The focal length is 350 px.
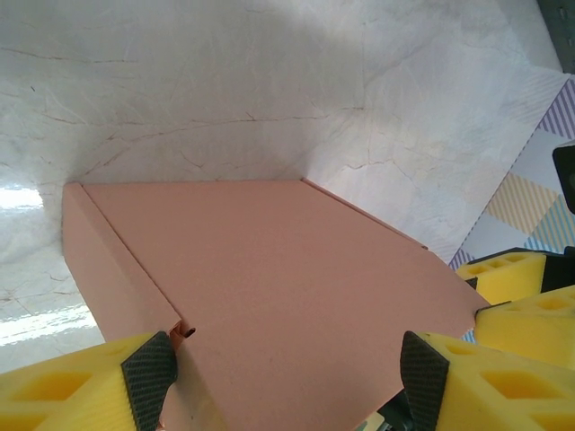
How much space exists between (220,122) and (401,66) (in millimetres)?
153

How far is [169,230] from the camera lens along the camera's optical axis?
139 millimetres

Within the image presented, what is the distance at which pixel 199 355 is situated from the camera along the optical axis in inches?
3.56

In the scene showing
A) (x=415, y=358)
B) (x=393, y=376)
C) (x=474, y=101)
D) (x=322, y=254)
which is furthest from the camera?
(x=474, y=101)

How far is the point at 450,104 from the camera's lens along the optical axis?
0.338m

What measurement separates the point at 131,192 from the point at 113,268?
0.055m

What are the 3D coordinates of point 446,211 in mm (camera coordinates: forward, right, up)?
(500, 233, 7)

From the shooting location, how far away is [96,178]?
0.158 metres

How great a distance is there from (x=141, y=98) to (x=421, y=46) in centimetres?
21.2

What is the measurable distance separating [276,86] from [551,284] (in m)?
0.187

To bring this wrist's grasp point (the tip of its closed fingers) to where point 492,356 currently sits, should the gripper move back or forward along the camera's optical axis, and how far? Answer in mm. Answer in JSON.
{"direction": "back", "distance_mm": 20}

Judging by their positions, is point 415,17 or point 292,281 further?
point 415,17

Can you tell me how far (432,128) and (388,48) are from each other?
0.129 m

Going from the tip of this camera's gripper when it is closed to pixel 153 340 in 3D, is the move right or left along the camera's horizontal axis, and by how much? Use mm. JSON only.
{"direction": "left", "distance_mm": 31}

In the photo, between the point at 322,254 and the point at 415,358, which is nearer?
the point at 415,358

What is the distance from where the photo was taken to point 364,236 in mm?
185

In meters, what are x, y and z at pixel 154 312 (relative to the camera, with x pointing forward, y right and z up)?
(0.098, -0.036, -0.027)

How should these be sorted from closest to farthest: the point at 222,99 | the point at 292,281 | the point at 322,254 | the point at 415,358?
the point at 415,358, the point at 292,281, the point at 322,254, the point at 222,99

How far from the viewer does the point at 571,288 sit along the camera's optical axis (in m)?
0.153

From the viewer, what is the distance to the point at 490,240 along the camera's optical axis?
683mm

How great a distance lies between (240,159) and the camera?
206 millimetres

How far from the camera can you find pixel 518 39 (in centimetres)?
36.0

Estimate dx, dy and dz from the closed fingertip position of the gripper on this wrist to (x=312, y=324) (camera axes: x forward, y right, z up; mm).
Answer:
(20, 9, 1)

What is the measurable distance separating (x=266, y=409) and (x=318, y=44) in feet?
0.609

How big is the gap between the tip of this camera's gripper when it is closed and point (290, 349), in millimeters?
8

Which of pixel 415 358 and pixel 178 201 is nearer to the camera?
pixel 415 358

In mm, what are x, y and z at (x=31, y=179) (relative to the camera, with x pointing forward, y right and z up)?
(142, -102, 15)
